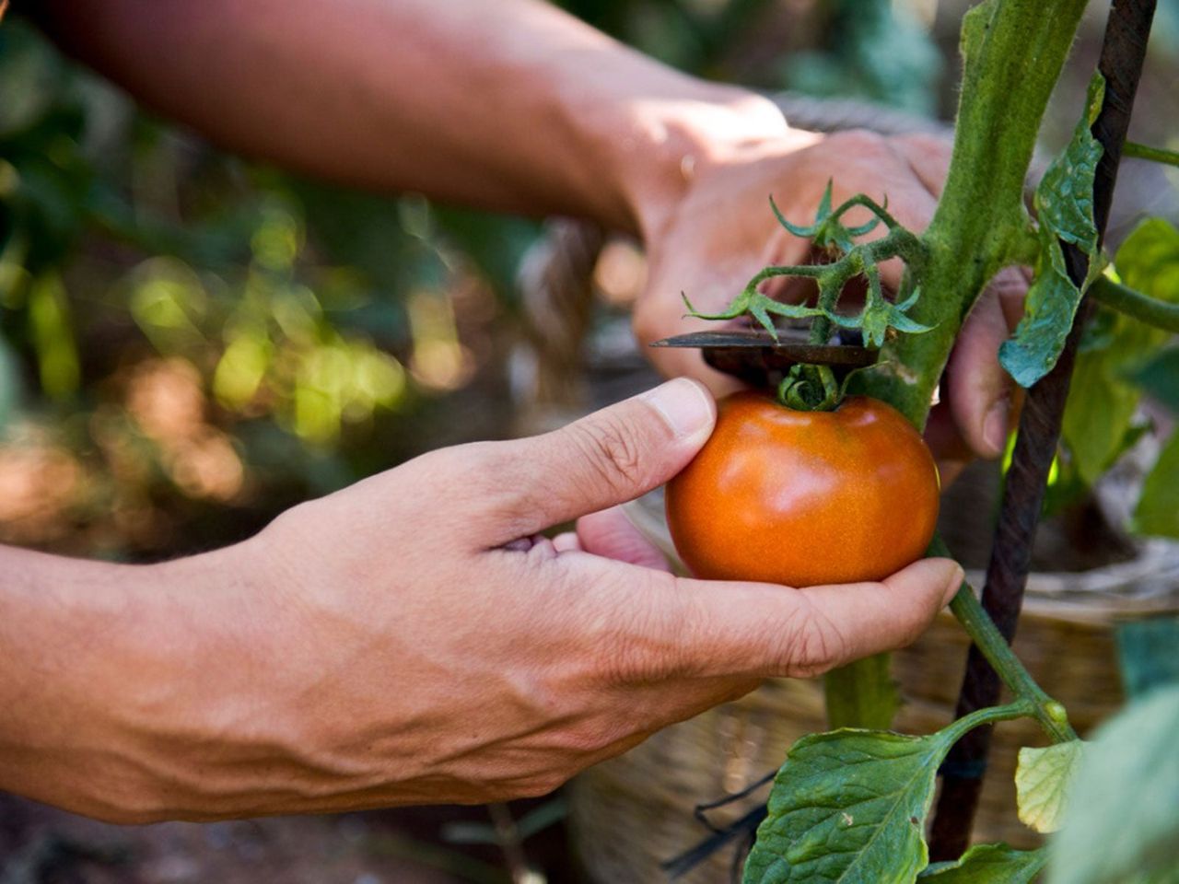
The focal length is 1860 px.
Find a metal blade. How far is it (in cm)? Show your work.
Position in the image: (766, 353)
Opposite edges: (651, 345), (875, 357)
Apparent size = √((875 − 651)² + (357 − 345)²) = 224 px
True size ≈ 6.1 cm
Distance from the camera = focal length × true size / apparent size = 1860 × 6.1 / 224 = 50.7 cm
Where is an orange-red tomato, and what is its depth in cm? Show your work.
Position in the image: (804, 494)
Opposite edges: (668, 505), (936, 482)
Apparent size = √((936 − 668)² + (505 − 482)²) = 269 px
True size ≈ 7.2 cm
Distance from the camera = focal length × true size / apparent size = 1860 × 7.2 / 269 = 49.8 cm
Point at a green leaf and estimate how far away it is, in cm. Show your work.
Position in the image: (1051, 264)
Opposite edges: (1027, 384), (1098, 74)
Apparent size = √((1098 − 1027)² + (384 − 74)²) = 318 px
True size ≈ 8.2 cm
Distance from the camera = focal length × true size / apparent size = 1860 × 8.2 / 318 = 48.0 cm
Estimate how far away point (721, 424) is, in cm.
51.8
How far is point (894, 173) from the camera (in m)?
0.59
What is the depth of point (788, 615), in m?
0.50
